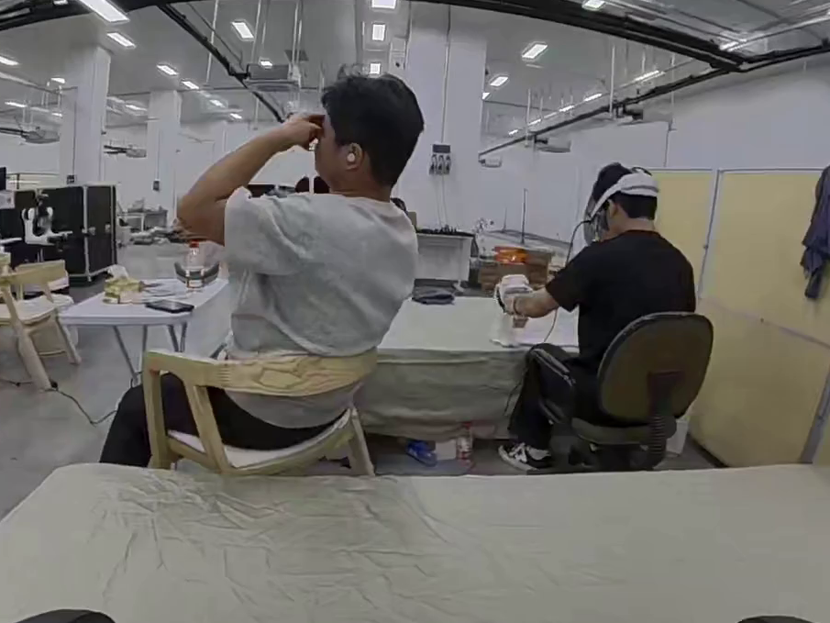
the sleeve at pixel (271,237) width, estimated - 0.6 ft
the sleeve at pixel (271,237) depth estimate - 3.1 ft
